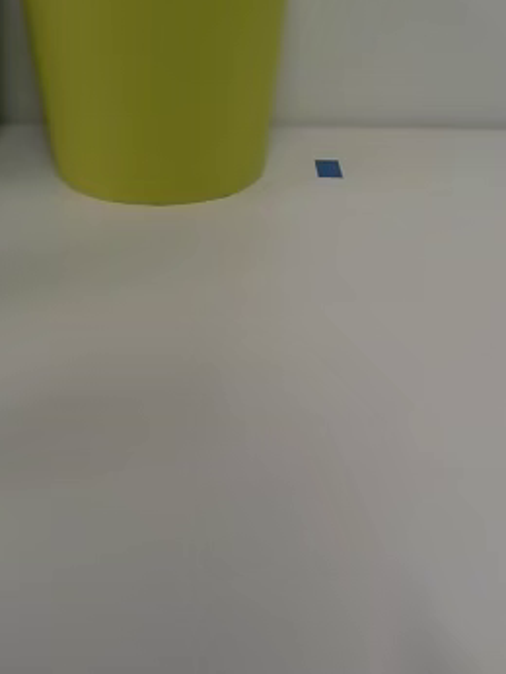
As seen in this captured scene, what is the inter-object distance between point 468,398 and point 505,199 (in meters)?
0.26

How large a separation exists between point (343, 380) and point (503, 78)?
438 millimetres

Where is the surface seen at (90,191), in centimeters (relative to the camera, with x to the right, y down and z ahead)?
(-11.4, -10.2, 53.3)

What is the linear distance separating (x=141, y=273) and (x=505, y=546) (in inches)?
9.99

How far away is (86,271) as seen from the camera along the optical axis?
1.458 ft

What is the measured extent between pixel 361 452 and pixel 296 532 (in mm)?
52

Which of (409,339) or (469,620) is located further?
(409,339)

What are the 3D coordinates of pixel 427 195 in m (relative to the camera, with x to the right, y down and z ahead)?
(0.128, -0.104, 0.554)

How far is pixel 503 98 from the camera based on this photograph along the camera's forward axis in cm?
68.1

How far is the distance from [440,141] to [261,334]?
35.7cm

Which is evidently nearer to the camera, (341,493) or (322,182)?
(341,493)

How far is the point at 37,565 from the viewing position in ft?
0.88

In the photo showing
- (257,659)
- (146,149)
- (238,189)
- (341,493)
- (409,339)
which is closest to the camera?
(257,659)

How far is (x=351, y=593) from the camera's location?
26.3cm

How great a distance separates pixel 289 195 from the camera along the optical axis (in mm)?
546

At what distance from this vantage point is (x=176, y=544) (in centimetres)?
27.8

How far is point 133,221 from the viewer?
50.3 centimetres

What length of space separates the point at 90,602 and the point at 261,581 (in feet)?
0.19

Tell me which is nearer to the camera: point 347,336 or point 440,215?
point 347,336

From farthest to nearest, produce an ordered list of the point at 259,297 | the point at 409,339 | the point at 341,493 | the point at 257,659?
the point at 259,297 → the point at 409,339 → the point at 341,493 → the point at 257,659

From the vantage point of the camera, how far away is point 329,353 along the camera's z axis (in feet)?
1.25

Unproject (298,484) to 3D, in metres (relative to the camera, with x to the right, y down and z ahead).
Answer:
(0.018, 0.058, 0.306)

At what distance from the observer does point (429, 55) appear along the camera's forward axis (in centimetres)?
65.7
